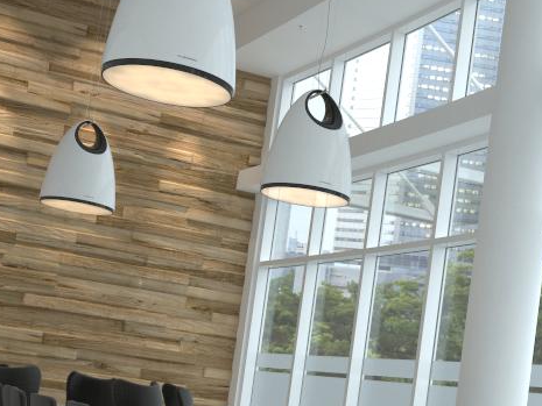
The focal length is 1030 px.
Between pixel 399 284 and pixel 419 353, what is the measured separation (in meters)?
1.27

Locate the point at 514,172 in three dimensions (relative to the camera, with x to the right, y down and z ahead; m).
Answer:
(2.24, -0.28, 9.52)

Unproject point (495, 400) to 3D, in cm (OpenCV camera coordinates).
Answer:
(203, 178, 911)

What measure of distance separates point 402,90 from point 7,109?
18.8 ft

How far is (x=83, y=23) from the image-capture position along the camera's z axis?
1592cm

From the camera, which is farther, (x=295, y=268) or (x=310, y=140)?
(x=295, y=268)

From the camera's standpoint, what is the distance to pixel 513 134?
9605 mm

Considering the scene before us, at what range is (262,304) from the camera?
630 inches

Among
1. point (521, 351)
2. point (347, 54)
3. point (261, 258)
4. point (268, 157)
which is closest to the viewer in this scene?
point (521, 351)

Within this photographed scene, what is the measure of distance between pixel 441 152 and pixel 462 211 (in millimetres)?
786

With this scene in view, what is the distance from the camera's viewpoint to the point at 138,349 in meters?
15.5

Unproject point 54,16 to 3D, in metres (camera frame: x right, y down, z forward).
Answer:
(-3.11, -2.64, 15.78)

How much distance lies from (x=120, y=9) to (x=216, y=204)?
940cm

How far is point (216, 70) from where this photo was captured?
6.79m

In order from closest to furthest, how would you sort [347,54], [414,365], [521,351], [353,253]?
1. [521,351]
2. [414,365]
3. [353,253]
4. [347,54]

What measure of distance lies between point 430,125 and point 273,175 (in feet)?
8.84

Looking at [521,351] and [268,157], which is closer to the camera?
[521,351]

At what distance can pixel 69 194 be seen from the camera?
12.2 meters

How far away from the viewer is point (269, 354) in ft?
50.8

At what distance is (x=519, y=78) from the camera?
31.9 ft

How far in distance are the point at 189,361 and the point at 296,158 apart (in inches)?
270

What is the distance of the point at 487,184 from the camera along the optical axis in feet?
31.8

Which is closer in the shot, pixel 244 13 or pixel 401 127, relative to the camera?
pixel 401 127
